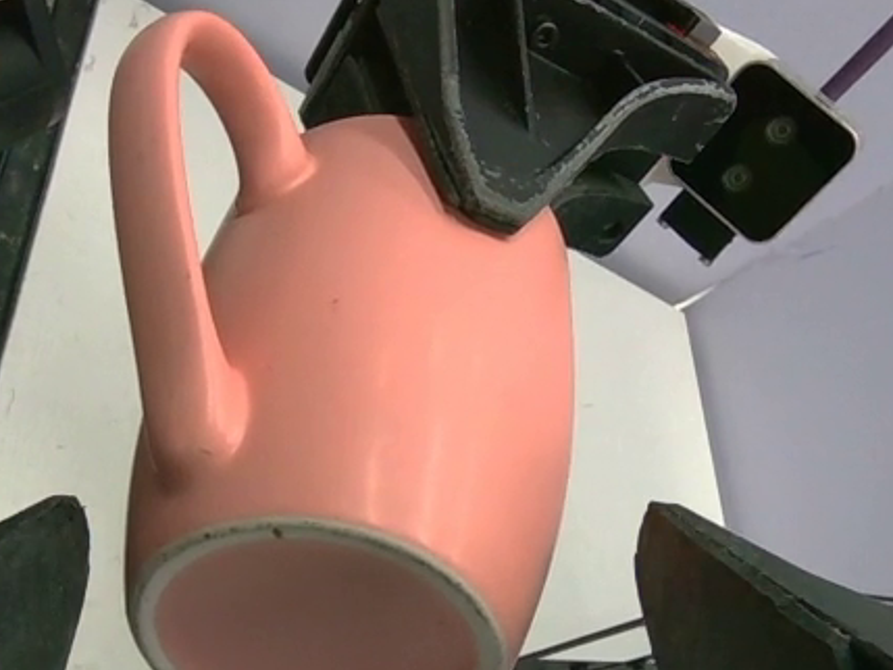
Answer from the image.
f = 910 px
The Euclidean distance from the gripper fingertips to the pink mug is 1.2 in.
